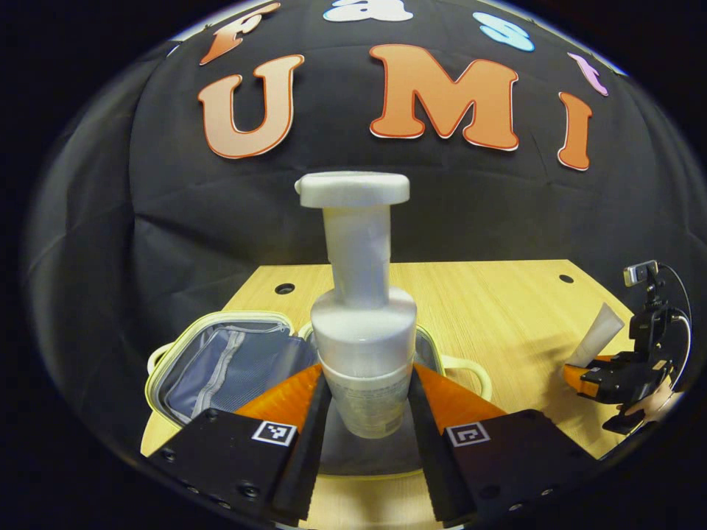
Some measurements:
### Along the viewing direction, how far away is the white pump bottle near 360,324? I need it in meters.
0.087 meters

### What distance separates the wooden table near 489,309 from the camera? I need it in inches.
18.6 inches

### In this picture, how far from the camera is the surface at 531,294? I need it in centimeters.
50.0 centimeters

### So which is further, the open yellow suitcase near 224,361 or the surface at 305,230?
The surface at 305,230

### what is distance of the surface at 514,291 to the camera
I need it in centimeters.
51.8 centimeters

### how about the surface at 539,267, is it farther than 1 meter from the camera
No

